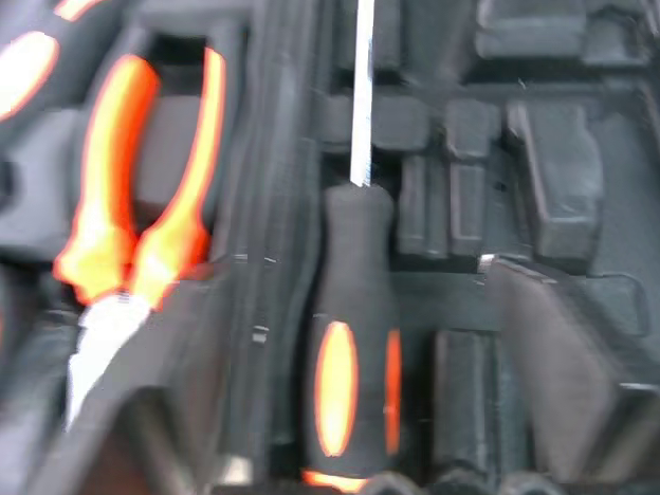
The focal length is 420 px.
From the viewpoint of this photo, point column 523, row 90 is 14.4 cm away.
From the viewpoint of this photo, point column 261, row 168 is 12.3 cm away.
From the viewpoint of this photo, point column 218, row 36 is 14.4 cm away.
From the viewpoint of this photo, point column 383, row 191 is 12.4 cm away.
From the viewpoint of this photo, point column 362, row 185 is 12.5 cm away.
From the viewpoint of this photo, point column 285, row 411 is 10.4 cm away.
